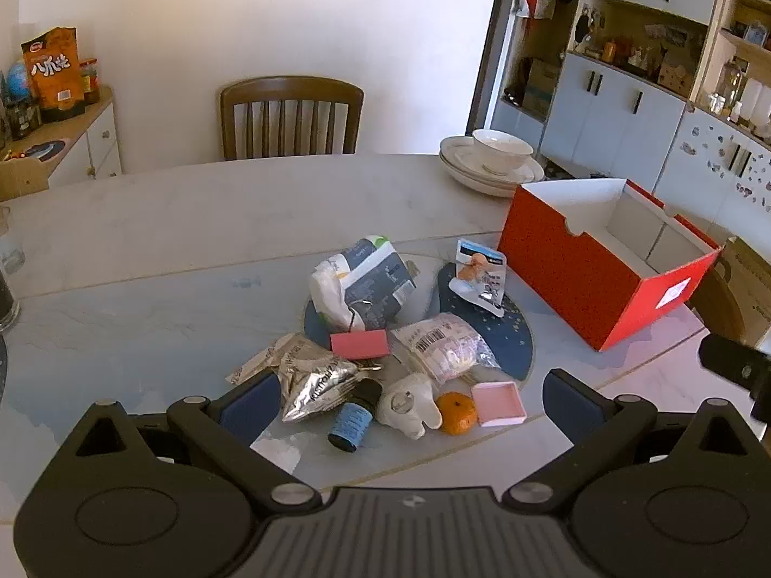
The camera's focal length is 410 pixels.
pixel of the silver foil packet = (x=314, y=376)
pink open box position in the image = (x=499, y=404)
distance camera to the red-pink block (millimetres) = 361
